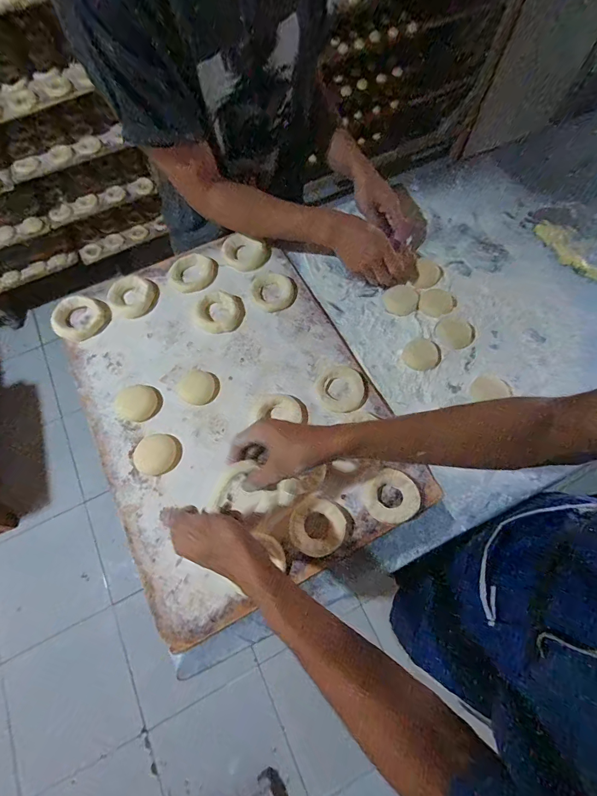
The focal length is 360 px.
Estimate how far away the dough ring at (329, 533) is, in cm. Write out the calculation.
Edges: (315, 495), (315, 558)
Physical span ≈ 8.7 cm
Span in the image = 558 - 495 = 63 px
Depth = focal length · physical span / span in the image = 360 · 8.7 / 63 = 49.7 cm
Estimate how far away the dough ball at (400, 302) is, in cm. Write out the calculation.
Edges: (382, 300), (419, 300)
Physical span ≈ 6.6 cm
Span in the image = 419 - 382 = 37 px
Depth = focal length · physical span / span in the image = 360 · 6.6 / 37 = 64.2 cm
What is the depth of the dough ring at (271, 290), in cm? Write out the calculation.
Edges: (251, 291), (298, 291)
Physical span ≈ 8.4 cm
Span in the image = 298 - 251 = 47 px
Depth = focal length · physical span / span in the image = 360 · 8.4 / 47 = 64.3 cm
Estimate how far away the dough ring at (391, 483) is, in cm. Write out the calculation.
Edges: (361, 496), (421, 497)
Physical span ≈ 8.6 cm
Span in the image = √((421 - 361)² + (497 - 496)²) = 60 px
Depth = focal length · physical span / span in the image = 360 · 8.6 / 60 = 51.6 cm
